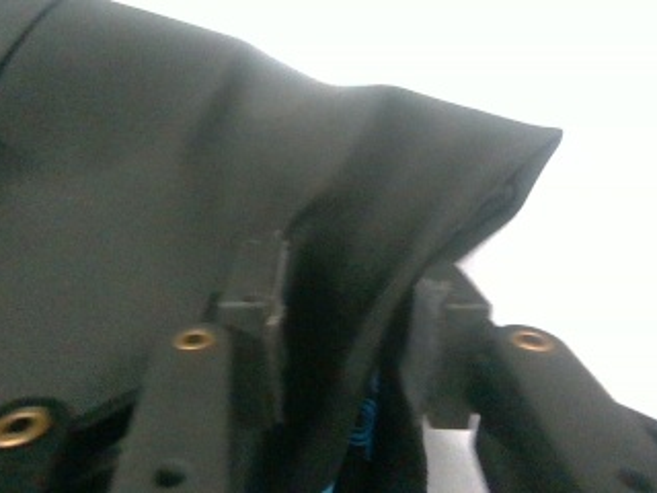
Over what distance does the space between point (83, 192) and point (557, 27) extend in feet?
0.626

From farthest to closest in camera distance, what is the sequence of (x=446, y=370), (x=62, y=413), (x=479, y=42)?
(x=479, y=42) → (x=446, y=370) → (x=62, y=413)

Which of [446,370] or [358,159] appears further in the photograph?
[358,159]

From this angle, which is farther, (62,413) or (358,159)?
(358,159)

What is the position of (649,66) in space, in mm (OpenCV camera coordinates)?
(116, -65, 171)

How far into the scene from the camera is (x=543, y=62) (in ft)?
0.570

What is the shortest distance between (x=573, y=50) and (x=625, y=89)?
0.025m

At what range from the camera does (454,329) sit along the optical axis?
0.078 meters

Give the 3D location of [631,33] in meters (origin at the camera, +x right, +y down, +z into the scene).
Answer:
(0.116, -0.082, 0.181)

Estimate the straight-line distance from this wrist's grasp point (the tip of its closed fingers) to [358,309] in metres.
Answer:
0.015

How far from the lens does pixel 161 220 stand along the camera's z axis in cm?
13.4

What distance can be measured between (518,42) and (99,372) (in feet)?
0.607

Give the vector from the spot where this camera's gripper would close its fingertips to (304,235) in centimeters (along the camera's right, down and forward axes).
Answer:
(-0.6, -0.9, 0.9)

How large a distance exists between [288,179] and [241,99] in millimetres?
48

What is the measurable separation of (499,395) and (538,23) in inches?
6.72

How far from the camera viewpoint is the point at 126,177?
15.0 centimetres

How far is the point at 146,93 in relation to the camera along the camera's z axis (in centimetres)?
16.6

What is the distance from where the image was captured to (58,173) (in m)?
0.155

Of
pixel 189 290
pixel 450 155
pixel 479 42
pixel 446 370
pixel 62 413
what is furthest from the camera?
pixel 479 42

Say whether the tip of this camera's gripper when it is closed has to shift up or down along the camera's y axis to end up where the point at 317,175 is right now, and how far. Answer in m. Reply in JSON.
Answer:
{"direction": "up", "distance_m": 0.027}

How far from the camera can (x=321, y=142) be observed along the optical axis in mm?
145

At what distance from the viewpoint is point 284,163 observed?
14.4 centimetres

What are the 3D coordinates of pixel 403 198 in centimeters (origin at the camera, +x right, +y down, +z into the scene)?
(2.0, -1.3, 12.4)

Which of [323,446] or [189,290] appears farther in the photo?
[189,290]

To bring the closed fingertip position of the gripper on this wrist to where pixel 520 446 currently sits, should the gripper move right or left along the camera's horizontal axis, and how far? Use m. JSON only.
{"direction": "right", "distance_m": 0.026}

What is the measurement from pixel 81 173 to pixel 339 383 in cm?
12.3

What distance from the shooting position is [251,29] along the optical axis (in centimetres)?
18.9
